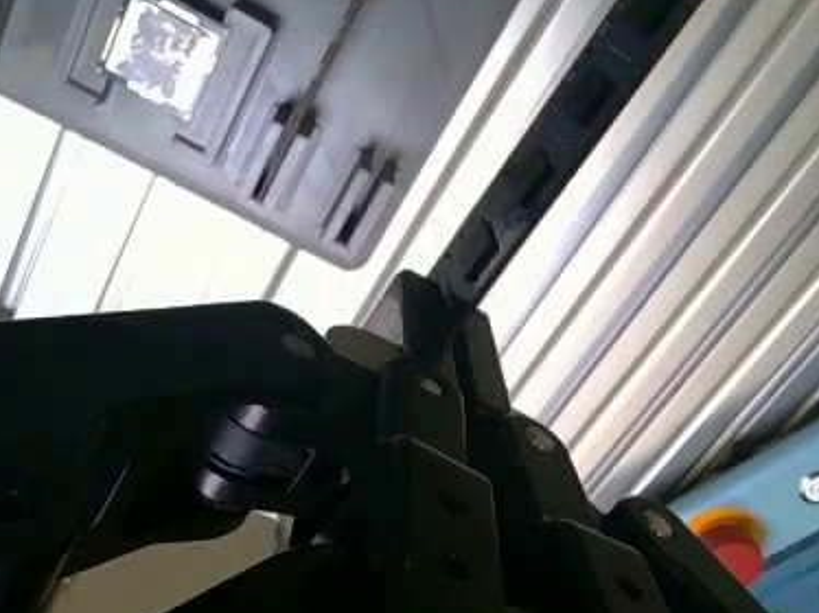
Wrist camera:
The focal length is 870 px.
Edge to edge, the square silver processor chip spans 3.5 cm.
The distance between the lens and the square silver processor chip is 30.6 cm.
